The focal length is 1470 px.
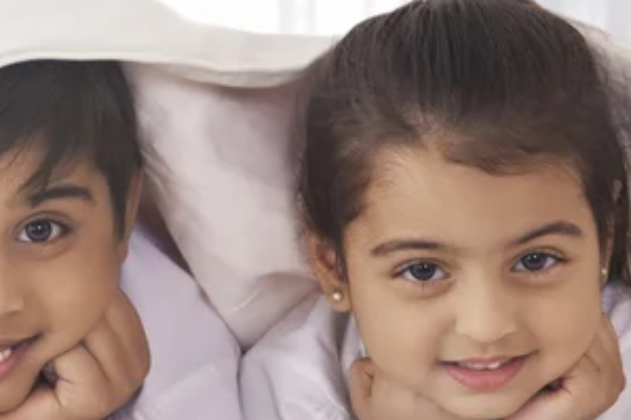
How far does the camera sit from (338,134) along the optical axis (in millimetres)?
964

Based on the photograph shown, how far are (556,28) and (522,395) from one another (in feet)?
0.79

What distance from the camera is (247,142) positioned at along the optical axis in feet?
3.32

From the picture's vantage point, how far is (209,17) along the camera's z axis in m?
2.81

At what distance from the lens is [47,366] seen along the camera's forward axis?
95 cm

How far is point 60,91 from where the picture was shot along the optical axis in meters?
0.94

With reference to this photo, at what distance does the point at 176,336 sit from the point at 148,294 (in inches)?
1.4

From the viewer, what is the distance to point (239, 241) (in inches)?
39.9

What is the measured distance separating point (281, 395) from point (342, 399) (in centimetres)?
4

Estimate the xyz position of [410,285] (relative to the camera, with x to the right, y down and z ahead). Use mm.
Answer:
(60, 48, 930)

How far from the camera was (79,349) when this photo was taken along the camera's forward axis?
95cm

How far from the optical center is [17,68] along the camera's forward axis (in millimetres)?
925

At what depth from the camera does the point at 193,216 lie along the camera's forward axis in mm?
1016

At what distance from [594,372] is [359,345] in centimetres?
17

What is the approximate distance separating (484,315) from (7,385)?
30 cm

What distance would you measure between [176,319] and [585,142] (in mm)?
304

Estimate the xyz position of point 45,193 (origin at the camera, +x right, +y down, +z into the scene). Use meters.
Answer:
(-0.17, -0.01, 0.91)

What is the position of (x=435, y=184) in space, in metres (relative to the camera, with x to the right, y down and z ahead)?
(0.07, -0.02, 0.91)
